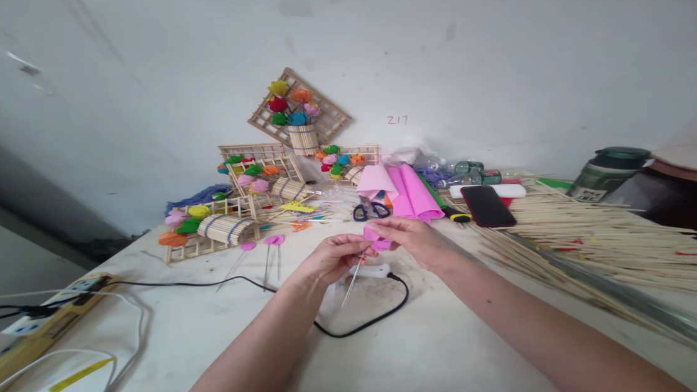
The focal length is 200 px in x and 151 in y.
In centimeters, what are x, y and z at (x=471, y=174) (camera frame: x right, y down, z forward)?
(39.1, -9.0, 60.8)

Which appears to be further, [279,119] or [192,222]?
[279,119]

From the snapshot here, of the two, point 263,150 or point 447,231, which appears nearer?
point 447,231

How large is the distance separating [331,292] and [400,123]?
24.82 inches

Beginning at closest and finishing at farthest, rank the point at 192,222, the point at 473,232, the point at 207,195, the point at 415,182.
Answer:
the point at 473,232 < the point at 192,222 < the point at 415,182 < the point at 207,195

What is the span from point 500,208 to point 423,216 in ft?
0.609

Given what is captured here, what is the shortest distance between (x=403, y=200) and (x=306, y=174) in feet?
1.340

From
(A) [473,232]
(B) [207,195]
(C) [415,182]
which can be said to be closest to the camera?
(A) [473,232]

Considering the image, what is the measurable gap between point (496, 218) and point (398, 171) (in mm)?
307

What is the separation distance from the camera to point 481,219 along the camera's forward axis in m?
0.437

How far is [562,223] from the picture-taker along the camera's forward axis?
15.47 inches

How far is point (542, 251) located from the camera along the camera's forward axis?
345mm

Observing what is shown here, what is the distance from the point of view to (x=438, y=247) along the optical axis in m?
0.227

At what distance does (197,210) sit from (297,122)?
1.317 ft

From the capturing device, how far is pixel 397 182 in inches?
22.40

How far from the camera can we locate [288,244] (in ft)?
1.475

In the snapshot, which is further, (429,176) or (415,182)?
(429,176)

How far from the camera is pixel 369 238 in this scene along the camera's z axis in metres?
0.280

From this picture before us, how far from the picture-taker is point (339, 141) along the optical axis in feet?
2.163

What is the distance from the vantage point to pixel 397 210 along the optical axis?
1.575 ft

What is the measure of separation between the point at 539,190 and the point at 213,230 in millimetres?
873

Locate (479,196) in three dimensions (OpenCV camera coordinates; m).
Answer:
(0.340, 0.002, 0.491)

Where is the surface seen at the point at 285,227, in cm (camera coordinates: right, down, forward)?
(-16.1, 10.8, 51.0)
